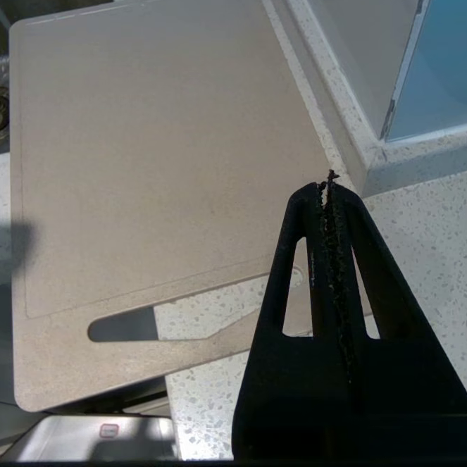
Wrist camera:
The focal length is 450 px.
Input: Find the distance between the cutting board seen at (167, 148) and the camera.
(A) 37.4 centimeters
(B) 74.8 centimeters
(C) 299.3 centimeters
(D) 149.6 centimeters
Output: (A)
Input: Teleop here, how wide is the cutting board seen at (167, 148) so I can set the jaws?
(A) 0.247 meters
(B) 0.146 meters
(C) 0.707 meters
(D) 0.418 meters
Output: (A)
